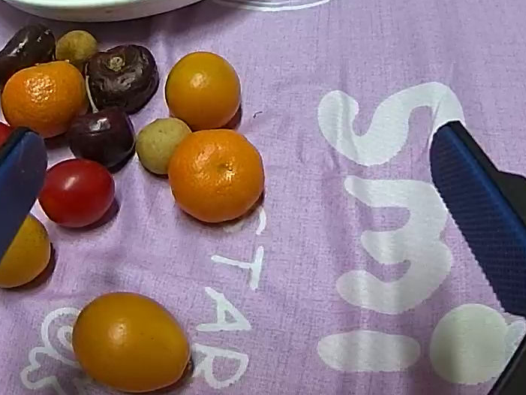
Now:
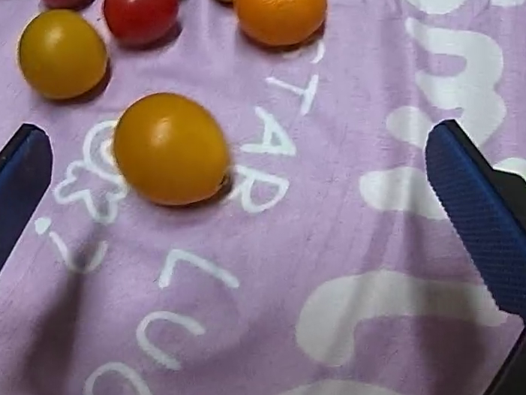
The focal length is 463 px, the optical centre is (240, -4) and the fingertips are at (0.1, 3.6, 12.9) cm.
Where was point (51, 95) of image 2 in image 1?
[0, 284]
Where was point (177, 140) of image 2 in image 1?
[136, 338]
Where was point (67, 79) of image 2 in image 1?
[14, 272]
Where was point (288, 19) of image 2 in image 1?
[227, 200]
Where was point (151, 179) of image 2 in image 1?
[117, 377]
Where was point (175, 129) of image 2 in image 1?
[132, 329]
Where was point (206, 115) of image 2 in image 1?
[159, 308]
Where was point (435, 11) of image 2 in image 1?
[374, 162]
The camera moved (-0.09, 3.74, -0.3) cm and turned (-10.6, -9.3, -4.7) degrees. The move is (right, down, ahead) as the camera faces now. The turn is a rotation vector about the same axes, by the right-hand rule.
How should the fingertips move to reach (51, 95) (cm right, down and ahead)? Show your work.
Same point in image 1: (0, 284)
Lens distortion: too large to triangulate
Depth by eye ~ 17.0 cm
Right of the camera ~ -7.5 cm
Down from the camera ~ 3.9 cm
Offset = (right, down, depth) - fingertips = (-7.5, 3.9, 17.0) - (0.1, 3.6, 12.9) = (-7.6, 0.3, 4.1) cm
Is that point where the fingertips would close? no
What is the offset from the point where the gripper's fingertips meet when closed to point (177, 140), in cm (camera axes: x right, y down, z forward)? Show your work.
Same point in image 1: (136, 338)
Lens distortion: too large to triangulate
Depth by eye ~ 13.0 cm
Right of the camera ~ -1.8 cm
Down from the camera ~ 4.2 cm
Offset = (right, down, depth) - fingertips = (-1.8, 4.2, 13.0) - (0.1, 3.6, 12.9) = (-1.9, 0.6, 0.1) cm
Is that point where the fingertips would close? yes
